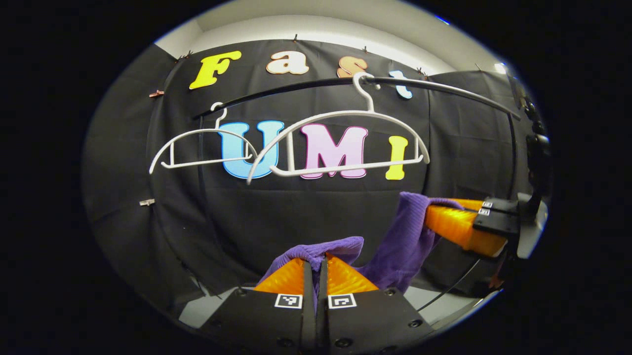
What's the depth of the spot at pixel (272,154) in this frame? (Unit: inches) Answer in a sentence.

The distance between the lens and the spot at pixel (272,154) is 27.7 inches.

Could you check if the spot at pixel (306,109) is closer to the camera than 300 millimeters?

No

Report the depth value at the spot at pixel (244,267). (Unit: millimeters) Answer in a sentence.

The spot at pixel (244,267) lies at roughly 797 millimeters from the camera.

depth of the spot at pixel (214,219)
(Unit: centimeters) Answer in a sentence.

The range from the camera to the spot at pixel (214,219) is 70.3 centimeters.

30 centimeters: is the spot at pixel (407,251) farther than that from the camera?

No

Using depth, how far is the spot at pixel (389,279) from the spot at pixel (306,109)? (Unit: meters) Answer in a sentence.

The estimated distance from the spot at pixel (306,109) to the spot at pixel (389,279) is 0.792 meters.

